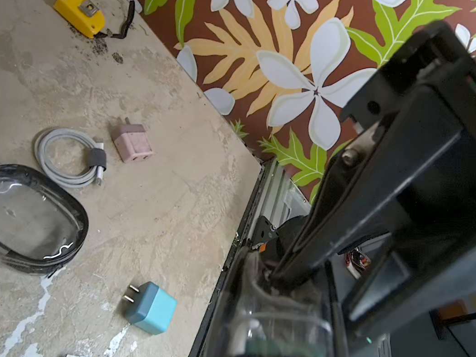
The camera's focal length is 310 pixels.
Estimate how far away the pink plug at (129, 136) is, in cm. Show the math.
Actual size ≈ 5.1 cm
Edges: (124, 124), (140, 159)
Size in the image = √((140 - 124)² + (159 - 124)²) = 38 px
Depth = focal length · actual size / size in the image = 310 · 5.1 / 38 = 41.6 cm
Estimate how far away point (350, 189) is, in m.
0.11
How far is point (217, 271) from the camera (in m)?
0.49
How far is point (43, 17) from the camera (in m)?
0.42
